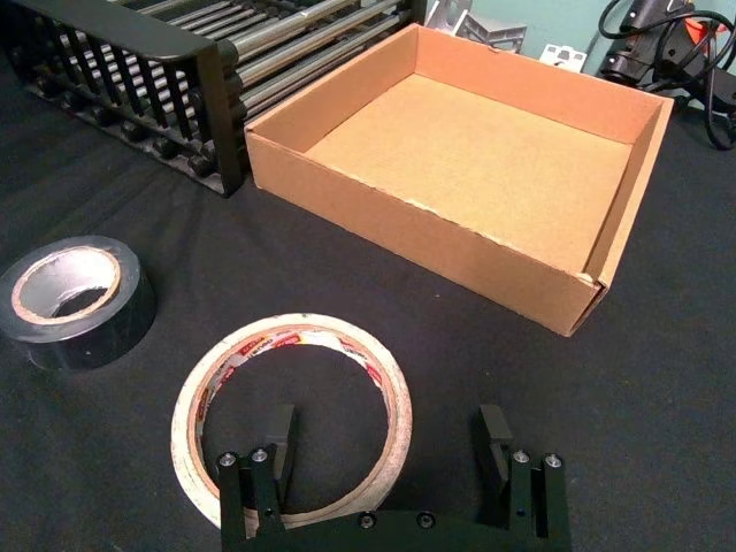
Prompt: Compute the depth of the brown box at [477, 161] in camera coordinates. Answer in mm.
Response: about 308 mm

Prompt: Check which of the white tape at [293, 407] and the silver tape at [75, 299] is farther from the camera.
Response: the silver tape

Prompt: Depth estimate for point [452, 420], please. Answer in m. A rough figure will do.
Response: about 0.19 m

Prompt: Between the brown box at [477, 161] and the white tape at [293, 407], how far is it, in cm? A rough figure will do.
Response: about 21 cm

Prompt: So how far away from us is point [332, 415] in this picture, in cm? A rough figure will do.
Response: about 19 cm

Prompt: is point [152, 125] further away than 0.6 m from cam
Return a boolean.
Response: false

